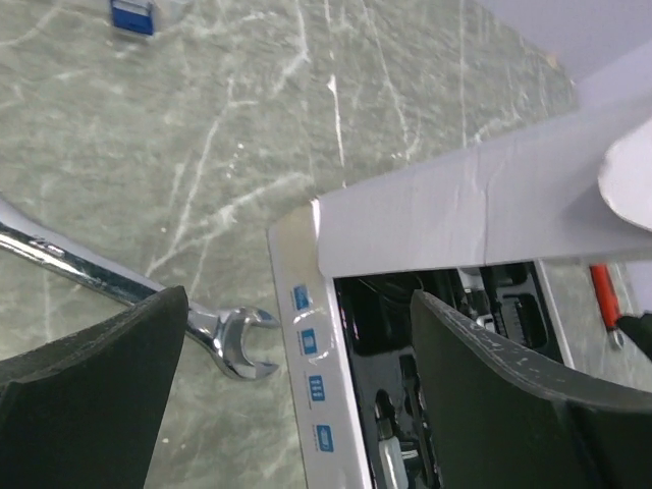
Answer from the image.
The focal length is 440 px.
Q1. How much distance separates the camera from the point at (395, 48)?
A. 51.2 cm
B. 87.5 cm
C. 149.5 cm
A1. A. 51.2 cm

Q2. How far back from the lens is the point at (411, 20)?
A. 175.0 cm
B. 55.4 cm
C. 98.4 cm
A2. B. 55.4 cm

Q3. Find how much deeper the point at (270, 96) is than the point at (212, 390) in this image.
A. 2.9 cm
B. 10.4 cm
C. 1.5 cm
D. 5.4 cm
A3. B. 10.4 cm

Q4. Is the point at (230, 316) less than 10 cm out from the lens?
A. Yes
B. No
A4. B. No

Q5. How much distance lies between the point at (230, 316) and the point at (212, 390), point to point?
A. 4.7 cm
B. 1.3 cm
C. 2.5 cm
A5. A. 4.7 cm

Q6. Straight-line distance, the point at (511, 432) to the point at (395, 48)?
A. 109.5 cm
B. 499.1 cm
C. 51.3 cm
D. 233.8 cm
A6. C. 51.3 cm

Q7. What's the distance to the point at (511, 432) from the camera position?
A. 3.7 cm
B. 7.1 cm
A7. B. 7.1 cm

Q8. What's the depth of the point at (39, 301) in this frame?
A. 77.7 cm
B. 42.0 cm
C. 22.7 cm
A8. C. 22.7 cm

